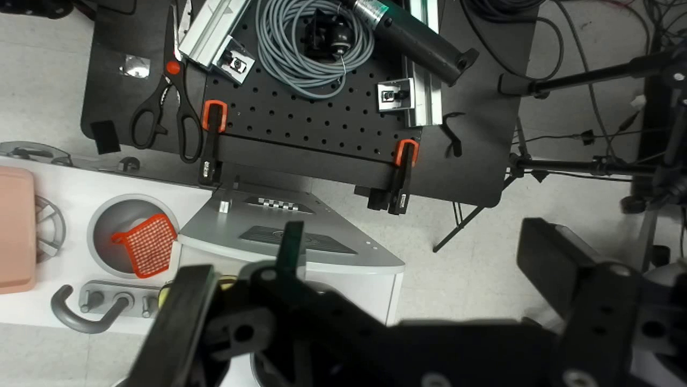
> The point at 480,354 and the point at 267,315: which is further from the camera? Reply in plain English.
The point at 267,315 is the more distant one.
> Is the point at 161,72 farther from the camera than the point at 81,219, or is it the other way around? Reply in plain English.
The point at 81,219, I'd say.
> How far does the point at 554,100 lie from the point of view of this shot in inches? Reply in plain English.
Maybe 54.6 in.
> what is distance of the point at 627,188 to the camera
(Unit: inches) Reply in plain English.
About 58.1 in.
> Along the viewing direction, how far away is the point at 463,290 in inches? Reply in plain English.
About 54.8 in.
